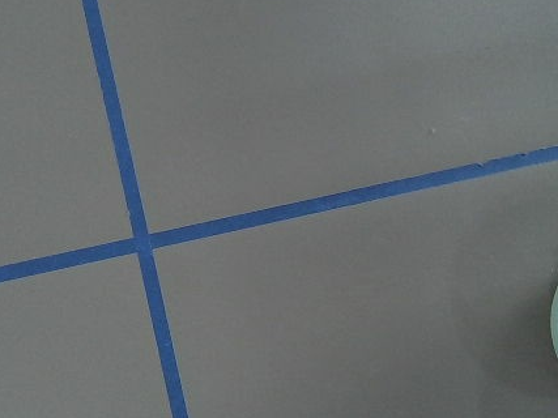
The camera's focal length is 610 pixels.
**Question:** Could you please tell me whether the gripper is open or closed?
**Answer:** The gripper isn't clearly visible.

**Question:** Quick one: depth of the tape cross at (140,243)?
**Answer:** Looks like 39.5 cm.

**Question:** Give me the range from the camera to the surface at (72,192).
**Answer:** It's about 39.3 cm away.

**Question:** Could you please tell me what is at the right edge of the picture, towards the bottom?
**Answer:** It is the curved edge of a pale object that is mostly out of view, so I can't tell exactly what it is.

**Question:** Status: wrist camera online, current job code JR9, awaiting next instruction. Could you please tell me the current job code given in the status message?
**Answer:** The current job code is JR9.

**Question:** I want to know how far the surface at (388,225) is from the camera.
**Answer:** It's 41.5 cm away.

**Question:** Depth reading at the surface at (52,209)?
**Answer:** Maybe 39.1 cm.

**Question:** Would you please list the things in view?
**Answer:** I can see a grey surface with crossing blue lines and part of a pale, curved object.

